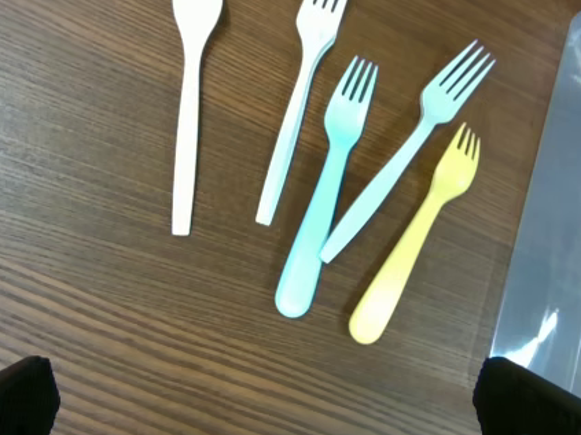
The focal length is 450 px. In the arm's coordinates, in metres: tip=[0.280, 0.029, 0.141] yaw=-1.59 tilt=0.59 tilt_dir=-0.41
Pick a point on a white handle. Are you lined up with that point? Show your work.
White handle: at (286, 143)
Spot straight below the gripper: (198, 303)
Offset right in the picture ≈ 0.049 m
Offset up in the picture ≈ 0.092 m
Picture right, in the arm's axes = (cos(yaw), sin(yaw)) = (cos(-1.59), sin(-1.59)) = (-0.019, -1.000)
Picture up, in the arm's axes = (-sin(yaw), cos(yaw)) = (1.000, -0.019)
Move = offset right * picture right + offset up * picture up = 0.049 * (-0.019, -1.000) + 0.092 * (1.000, -0.019) = (0.091, -0.051) m
Target = tip + move = (0.280, 0.029) + (0.091, -0.051) = (0.371, -0.022) m
Distance to move = sqrt(0.091^2 + (-0.051)^2) = 0.104 m
Lined up (within 0.02 m)? 0.104 >= 0.02, so no
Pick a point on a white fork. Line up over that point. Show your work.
White fork: at (206, 8)
Spot straight below the gripper: (198, 303)
Offset right in the picture ≈ 0.000 m
Offset up in the picture ≈ 0.163 m
Picture right, in the arm's axes = (cos(yaw), sin(yaw)) = (cos(-1.59), sin(-1.59)) = (-0.019, -1.000)
Picture up, in the arm's axes = (-sin(yaw), cos(yaw)) = (1.000, -0.019)
Move = offset right * picture right + offset up * picture up = 0.000 * (-0.019, -1.000) + 0.163 * (1.000, -0.019) = (0.163, -0.003) m
Target = tip + move = (0.280, 0.029) + (0.163, -0.003) = (0.443, 0.026) m
Distance to move = sqrt(0.163^2 + (-0.003)^2) = 0.163 m
Lined up before moving (within 0.02 m)? 0.163 >= 0.02, so no
